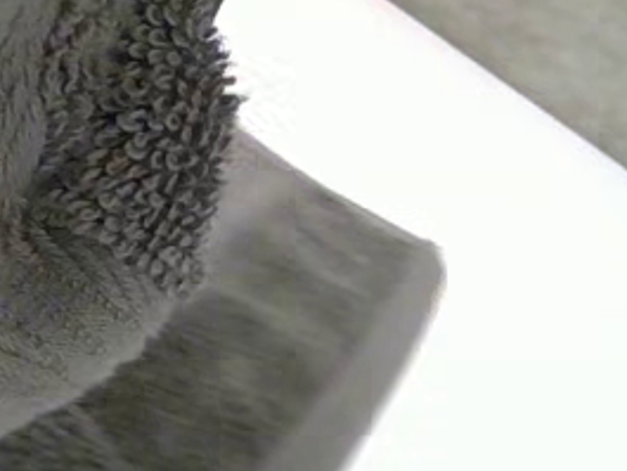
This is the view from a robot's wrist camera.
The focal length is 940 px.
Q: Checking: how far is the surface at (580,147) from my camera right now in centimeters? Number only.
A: 66.0
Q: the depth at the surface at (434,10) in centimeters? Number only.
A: 69.2
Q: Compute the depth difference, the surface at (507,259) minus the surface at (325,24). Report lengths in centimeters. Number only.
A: -9.4
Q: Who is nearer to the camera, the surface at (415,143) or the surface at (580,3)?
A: surface at (415,143)
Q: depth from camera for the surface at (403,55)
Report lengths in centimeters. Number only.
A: 62.7
